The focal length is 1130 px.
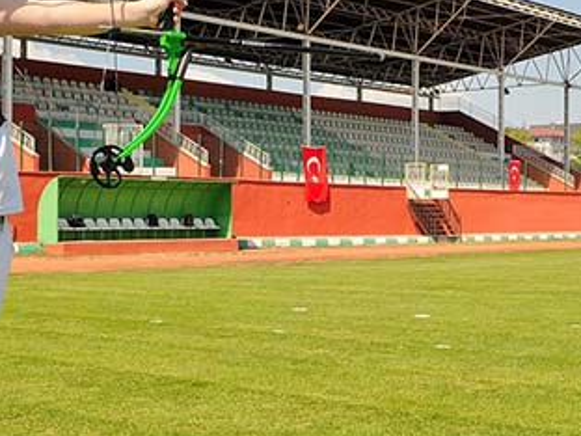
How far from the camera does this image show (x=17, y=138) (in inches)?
1212

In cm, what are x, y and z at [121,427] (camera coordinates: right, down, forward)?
(-92, 115, 640)

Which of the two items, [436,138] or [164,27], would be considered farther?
[436,138]

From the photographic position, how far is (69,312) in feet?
44.5

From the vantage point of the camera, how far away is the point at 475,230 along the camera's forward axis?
142 ft

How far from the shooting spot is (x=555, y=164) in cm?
5290

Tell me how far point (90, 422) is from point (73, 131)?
97.1ft

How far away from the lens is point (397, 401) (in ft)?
22.9

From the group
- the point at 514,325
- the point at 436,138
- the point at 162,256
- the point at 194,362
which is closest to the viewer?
the point at 194,362

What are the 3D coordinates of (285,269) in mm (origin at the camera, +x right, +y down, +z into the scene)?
(-81, 1041, 23211)

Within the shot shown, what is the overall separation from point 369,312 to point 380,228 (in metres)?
26.9

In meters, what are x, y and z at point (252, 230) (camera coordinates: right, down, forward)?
(-1.16, 0.36, 35.14)

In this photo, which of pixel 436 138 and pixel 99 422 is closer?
pixel 99 422

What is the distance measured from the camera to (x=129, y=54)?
128 ft

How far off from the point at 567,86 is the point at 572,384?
1649 inches

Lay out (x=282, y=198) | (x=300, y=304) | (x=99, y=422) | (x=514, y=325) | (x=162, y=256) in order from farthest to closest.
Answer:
(x=282, y=198), (x=162, y=256), (x=300, y=304), (x=514, y=325), (x=99, y=422)

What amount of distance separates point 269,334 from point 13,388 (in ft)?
11.3

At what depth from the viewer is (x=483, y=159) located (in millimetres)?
52566

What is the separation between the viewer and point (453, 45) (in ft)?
163

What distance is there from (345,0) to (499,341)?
108ft

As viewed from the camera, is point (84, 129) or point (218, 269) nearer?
point (218, 269)

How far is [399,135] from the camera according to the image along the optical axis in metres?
51.4

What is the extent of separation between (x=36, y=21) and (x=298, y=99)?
46.0 m
